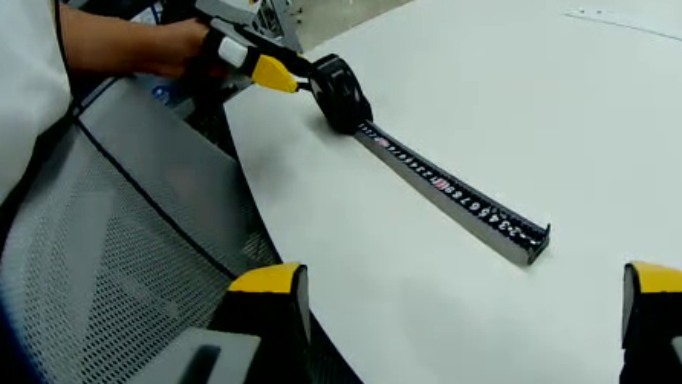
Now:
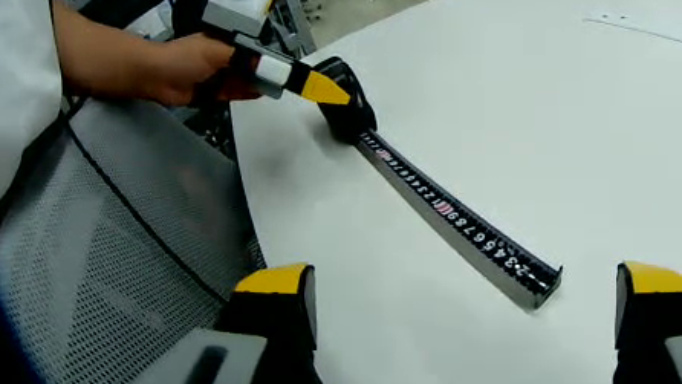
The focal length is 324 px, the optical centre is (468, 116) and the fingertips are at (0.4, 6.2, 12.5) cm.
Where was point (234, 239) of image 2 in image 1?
[240, 229]
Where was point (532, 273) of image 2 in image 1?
[523, 233]
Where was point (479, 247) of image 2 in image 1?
[475, 214]
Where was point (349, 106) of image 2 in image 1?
[346, 100]
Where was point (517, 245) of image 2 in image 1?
[509, 211]
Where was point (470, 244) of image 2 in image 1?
[467, 212]
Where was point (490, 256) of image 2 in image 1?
[486, 221]
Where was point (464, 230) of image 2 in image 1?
[460, 201]
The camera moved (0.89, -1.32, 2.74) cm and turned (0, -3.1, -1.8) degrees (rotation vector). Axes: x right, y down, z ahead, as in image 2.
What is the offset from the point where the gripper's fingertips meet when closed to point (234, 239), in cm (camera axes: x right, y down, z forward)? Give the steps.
Match in image 1: (240, 229)
Lens distortion: too large to triangulate
Estimated depth ≈ 23.9 cm
Right of the camera ≈ -22.8 cm
Down from the camera ≈ 12.0 cm
Offset = (right, down, depth) - fingertips = (-22.8, 12.0, 23.9) - (0.4, 6.2, 12.5) = (-23.2, 5.8, 11.4) cm
Between the fingers? no
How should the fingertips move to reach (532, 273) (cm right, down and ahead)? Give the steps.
Match in image 1: (523, 233)
Lens distortion: too large to triangulate
Estimated depth ≈ 17.8 cm
Right of the camera ≈ 3.9 cm
Down from the camera ≈ 9.6 cm
Offset = (right, down, depth) - fingertips = (3.9, 9.6, 17.8) - (0.4, 6.2, 12.5) = (3.5, 3.4, 5.3) cm
Between the fingers? no
